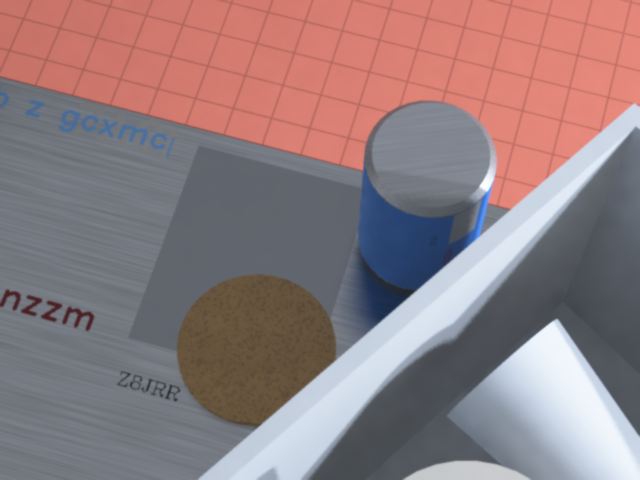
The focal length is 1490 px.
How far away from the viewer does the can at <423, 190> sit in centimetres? Close to 82 cm.
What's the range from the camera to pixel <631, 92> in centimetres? About 204 cm from the camera.
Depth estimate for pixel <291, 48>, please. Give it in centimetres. It's 206 cm away.
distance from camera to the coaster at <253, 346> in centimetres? The coaster at <253, 346> sits about 89 cm away.
